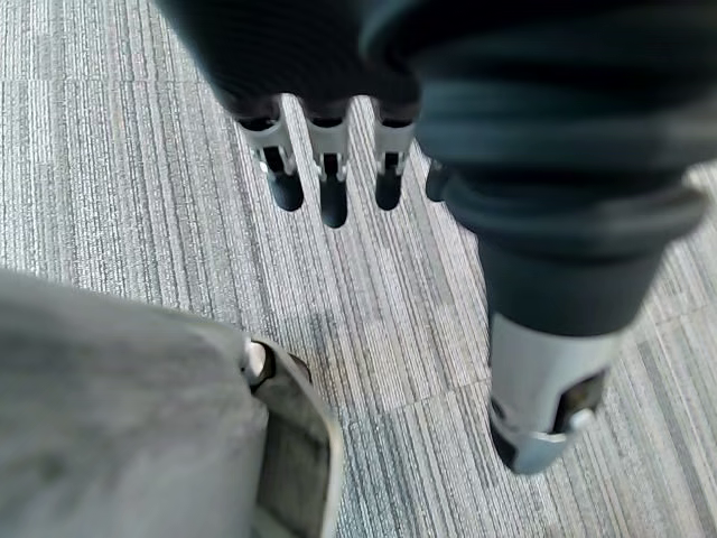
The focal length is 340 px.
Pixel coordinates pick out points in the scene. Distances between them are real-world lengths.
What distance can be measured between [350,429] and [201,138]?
39.5 cm

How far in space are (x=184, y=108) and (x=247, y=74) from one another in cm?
44.6

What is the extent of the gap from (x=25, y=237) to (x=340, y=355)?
1.127 feet

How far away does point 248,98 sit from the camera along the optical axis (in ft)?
0.277

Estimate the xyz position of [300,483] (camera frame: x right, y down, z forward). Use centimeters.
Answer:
(-1.4, 4.1, 6.8)

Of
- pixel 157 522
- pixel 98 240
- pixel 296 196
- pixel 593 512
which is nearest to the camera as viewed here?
pixel 157 522

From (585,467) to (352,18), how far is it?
58.4 centimetres

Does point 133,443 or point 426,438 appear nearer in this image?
point 133,443

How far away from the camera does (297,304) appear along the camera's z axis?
403 millimetres

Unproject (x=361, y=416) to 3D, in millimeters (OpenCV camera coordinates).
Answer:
(-8, 156, 389)

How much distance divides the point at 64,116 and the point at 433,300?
0.488 metres

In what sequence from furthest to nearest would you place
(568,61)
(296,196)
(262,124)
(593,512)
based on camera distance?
(593,512)
(296,196)
(262,124)
(568,61)

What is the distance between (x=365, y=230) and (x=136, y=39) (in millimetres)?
380

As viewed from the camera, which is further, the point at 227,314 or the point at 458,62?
the point at 227,314

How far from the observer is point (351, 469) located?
371 mm

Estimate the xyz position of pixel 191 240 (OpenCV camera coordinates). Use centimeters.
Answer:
(-20.1, -4.5, 38.6)

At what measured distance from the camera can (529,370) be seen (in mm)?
69

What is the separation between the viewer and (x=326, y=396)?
1.259ft

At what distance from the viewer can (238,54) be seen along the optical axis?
2.58 inches

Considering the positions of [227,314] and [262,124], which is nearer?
[262,124]

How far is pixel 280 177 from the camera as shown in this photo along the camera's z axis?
15.1 centimetres

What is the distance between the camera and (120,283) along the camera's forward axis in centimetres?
35.2

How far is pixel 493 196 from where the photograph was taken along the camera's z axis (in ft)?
0.175
